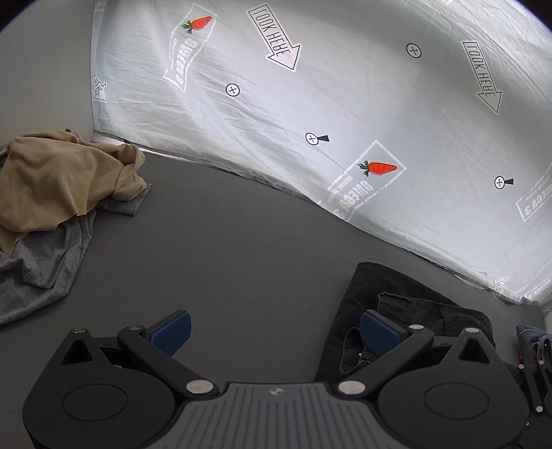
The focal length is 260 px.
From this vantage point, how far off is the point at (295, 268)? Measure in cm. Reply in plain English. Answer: Depth: 42.6 cm.
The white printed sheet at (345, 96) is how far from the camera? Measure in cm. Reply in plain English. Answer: 39.6 cm, roughly.
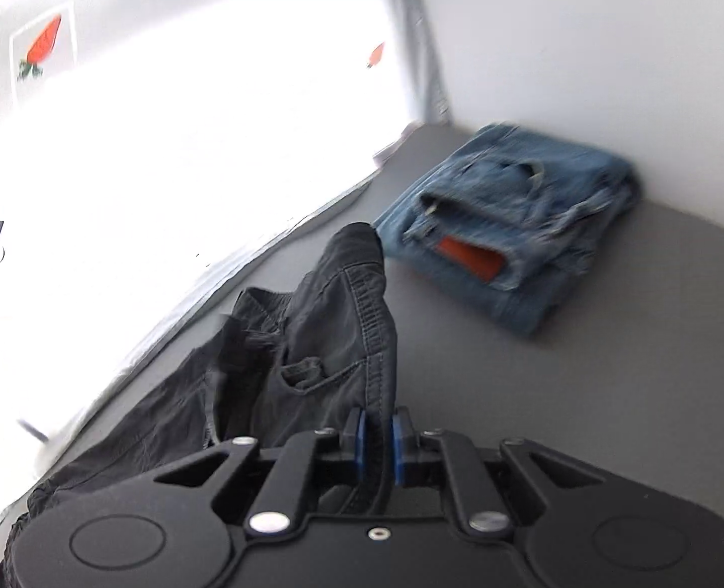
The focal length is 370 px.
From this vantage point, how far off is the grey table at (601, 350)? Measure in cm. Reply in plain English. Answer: Depth: 31.0 cm.
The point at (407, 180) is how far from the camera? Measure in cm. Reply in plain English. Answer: 61.3 cm, roughly.
